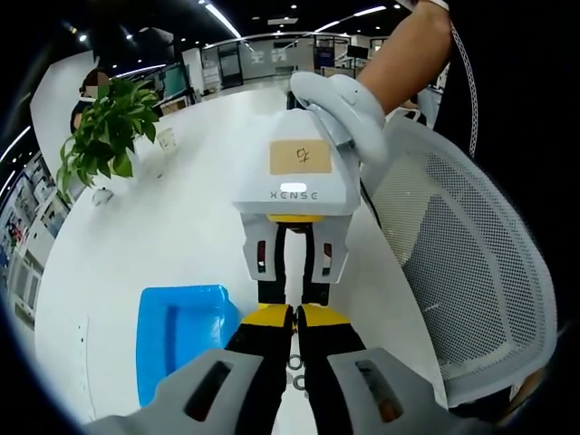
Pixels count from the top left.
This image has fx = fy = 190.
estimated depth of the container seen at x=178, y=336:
7.0 in.
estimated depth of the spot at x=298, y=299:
8.6 in.
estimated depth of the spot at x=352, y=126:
3.1 in.
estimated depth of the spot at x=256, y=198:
3.1 in.
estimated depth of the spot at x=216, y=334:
7.3 in.
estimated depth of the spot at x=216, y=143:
21.4 in.
